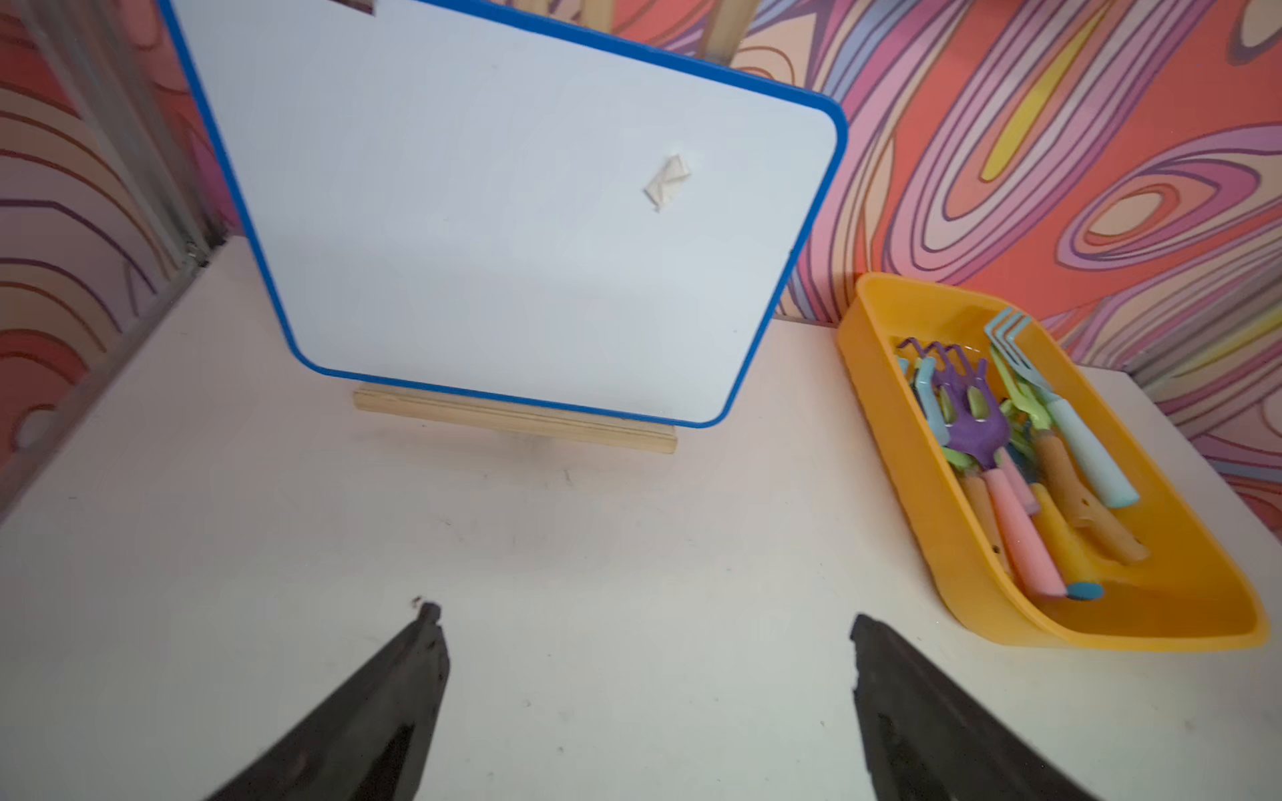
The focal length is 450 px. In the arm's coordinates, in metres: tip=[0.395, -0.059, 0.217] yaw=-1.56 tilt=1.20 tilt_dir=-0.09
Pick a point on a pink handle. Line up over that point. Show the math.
Pink handle: at (1030, 557)
Going straight down, the gripper lands at: (547, 745)
Gap right in the picture ~ 0.384 m
Gap up in the picture ~ 0.126 m
Picture right, in the arm's axes = (cos(yaw), sin(yaw)) = (cos(-1.56), sin(-1.56)) = (0.011, -1.000)
Picture up, in the arm's axes = (-sin(yaw), cos(yaw)) = (1.000, 0.011)
Move = gap right * picture right + gap up * picture up = 0.384 * (0.011, -1.000) + 0.126 * (1.000, 0.011) = (0.130, -0.383) m
Goal = tip + move = (0.395, -0.059) + (0.130, -0.383) = (0.525, -0.442) m
Distance to move = sqrt(0.130**2 + (-0.383)**2) = 0.404 m
Already lined up (within 0.02 m)? 0.404 >= 0.02, so no
